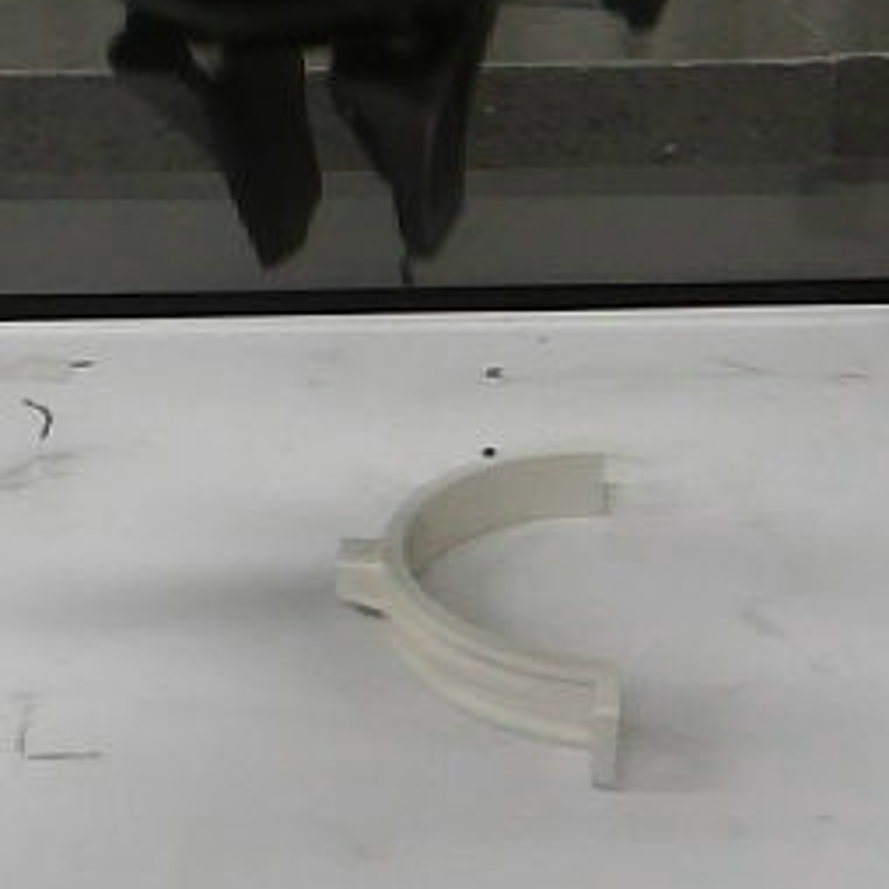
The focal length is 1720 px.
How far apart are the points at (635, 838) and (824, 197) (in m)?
0.348
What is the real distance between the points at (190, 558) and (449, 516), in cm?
7.5
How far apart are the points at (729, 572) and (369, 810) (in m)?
0.145
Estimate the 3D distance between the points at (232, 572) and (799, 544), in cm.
16.2
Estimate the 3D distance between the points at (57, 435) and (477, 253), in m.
0.186
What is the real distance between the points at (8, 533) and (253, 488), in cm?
7.6
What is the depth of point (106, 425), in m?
0.577
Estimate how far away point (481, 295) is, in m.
0.667
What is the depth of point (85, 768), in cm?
40.0
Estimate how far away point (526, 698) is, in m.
0.404
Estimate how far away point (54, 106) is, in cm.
61.7
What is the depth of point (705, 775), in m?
0.394
